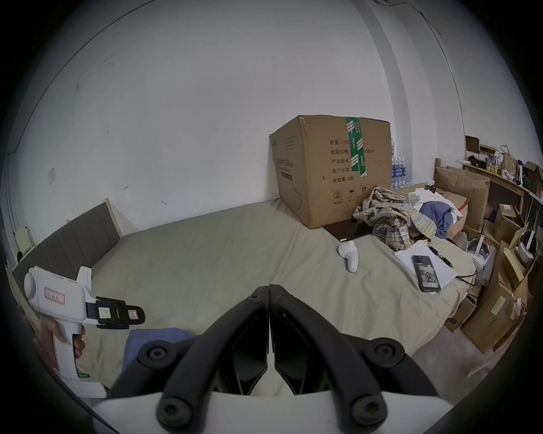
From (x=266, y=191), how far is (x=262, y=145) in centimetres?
36.0

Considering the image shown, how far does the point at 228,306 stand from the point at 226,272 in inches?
5.93

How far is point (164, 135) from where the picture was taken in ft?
3.022

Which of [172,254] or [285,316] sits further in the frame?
[172,254]

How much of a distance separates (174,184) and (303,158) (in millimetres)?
988

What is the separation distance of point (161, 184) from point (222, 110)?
723 mm

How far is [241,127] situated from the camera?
103.4 cm

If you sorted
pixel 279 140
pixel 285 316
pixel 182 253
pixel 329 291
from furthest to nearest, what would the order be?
pixel 279 140 > pixel 182 253 > pixel 329 291 > pixel 285 316

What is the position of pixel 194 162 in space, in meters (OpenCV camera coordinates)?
(-0.563, -0.408, 1.053)

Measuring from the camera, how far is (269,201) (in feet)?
4.003

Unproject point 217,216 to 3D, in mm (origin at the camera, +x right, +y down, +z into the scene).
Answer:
(-383, -10, 1092)

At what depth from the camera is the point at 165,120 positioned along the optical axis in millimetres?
879

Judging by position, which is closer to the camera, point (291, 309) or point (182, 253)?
point (291, 309)

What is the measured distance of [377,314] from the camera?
0.927 feet

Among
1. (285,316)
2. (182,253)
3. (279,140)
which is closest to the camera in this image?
(285,316)

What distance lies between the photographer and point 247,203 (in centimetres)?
125.2

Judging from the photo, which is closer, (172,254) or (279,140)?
(172,254)

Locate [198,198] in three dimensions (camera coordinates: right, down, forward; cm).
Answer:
(-56.7, -14.7, 115.3)

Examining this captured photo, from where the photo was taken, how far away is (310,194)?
670 mm

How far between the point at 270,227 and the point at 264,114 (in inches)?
32.88

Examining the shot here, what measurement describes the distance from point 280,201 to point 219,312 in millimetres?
918

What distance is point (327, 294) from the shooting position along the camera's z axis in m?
0.381

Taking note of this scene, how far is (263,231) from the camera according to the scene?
2.534ft
